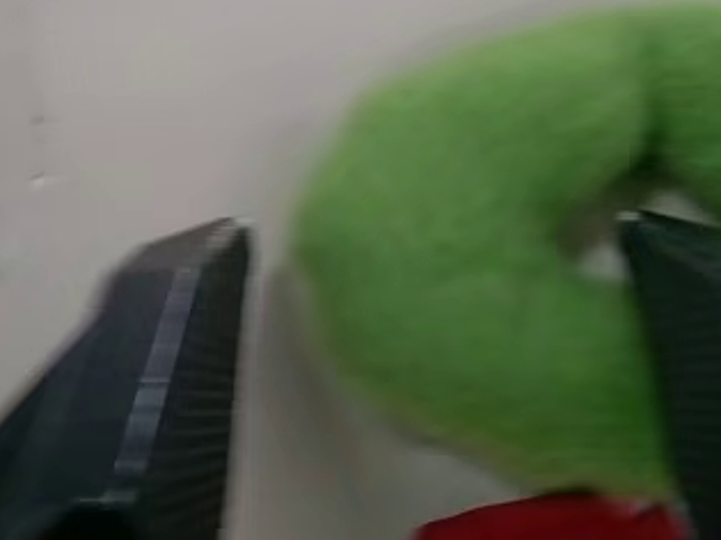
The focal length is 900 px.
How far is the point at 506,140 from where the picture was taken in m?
0.10

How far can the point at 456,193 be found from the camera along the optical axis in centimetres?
9.9

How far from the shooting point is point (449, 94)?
101 mm

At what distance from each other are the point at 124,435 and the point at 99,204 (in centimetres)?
5.5

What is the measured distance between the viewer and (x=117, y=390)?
0.223 ft

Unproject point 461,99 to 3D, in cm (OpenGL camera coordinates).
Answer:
(1.2, 2.0, -10.1)

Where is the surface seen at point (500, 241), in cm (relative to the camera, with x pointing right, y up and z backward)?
(1.6, 0.3, -9.9)

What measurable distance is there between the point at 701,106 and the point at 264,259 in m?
0.05

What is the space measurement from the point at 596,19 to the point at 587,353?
4.1 cm

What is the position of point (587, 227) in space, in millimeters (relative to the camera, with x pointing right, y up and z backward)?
(29, 6, -114)

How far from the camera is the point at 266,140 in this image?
0.11 metres

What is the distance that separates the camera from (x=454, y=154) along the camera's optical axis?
0.10m

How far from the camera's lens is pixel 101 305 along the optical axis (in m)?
0.08

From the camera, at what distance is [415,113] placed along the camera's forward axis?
10.1cm

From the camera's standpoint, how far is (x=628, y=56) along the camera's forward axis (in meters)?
0.10

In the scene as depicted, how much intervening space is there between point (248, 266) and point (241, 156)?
1.5 cm

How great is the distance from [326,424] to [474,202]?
29 mm
